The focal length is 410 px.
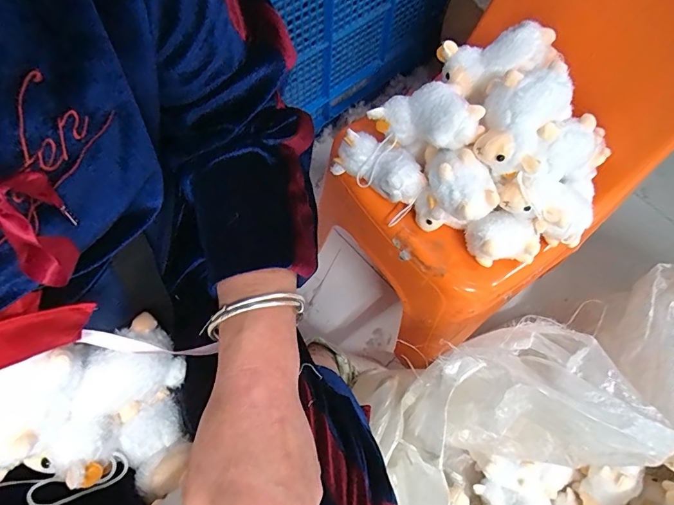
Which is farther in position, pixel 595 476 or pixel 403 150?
pixel 595 476

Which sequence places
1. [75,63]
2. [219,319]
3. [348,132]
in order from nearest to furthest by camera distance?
[75,63]
[219,319]
[348,132]

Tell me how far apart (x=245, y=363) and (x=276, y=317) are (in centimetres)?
3.7

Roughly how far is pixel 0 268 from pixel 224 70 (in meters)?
0.182

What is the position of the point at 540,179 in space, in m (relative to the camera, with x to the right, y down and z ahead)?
(0.226, -0.081, 0.454)

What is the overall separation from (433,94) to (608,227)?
70.8 centimetres

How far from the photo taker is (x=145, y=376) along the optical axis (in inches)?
12.66

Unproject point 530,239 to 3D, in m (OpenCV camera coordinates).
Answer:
(0.234, -0.016, 0.494)

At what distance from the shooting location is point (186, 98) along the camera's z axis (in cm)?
26.8

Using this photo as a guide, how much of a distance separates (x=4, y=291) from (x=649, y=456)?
0.645 m

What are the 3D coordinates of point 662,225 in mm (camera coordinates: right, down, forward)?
(709, -58, 892)

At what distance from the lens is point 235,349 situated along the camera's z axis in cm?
26.0

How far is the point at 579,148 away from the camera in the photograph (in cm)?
46.0

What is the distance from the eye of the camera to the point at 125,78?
229 mm

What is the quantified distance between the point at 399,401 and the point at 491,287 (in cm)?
19.5

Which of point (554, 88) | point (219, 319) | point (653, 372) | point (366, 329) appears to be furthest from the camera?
point (366, 329)

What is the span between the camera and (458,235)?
1.771ft

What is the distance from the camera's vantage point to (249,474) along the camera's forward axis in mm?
224

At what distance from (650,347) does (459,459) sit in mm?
356

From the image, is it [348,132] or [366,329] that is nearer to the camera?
[348,132]

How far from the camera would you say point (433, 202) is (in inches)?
18.98

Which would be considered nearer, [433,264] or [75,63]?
[75,63]

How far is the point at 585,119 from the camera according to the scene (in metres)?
0.457
